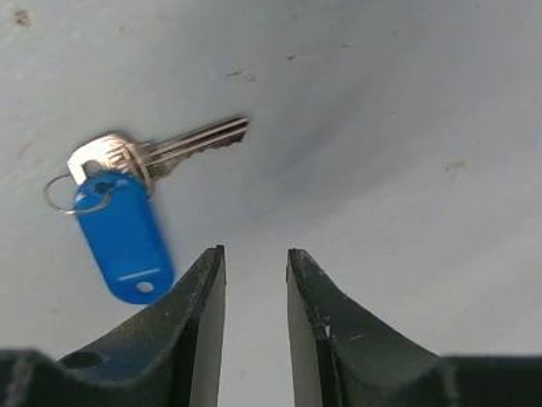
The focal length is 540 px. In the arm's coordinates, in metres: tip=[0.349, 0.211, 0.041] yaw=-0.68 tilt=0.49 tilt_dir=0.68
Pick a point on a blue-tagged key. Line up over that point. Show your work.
Blue-tagged key: pixel (121, 228)
Going straight down, the gripper lands at: (247, 219)
Gap right in the picture ≈ -0.040 m
Gap up in the picture ≈ 0.001 m
Picture right, in the arm's axes = (cos(yaw), sin(yaw)) = (cos(-0.68), sin(-0.68)) = (0.778, -0.629)
Picture up, in the arm's axes = (-sin(yaw), cos(yaw)) = (0.629, 0.778)
Move = gap right × picture right + gap up × picture up = -0.040 × (0.778, -0.629) + 0.001 × (0.629, 0.778) = (-0.030, 0.026) m
New position = tip + move = (0.349, 0.211) + (-0.030, 0.026) = (0.319, 0.237) m
Distance to move = √((-0.030)² + 0.026²) = 0.040 m
Lined up before the move (within 0.02 m)? 0.040 ≥ 0.02, so no
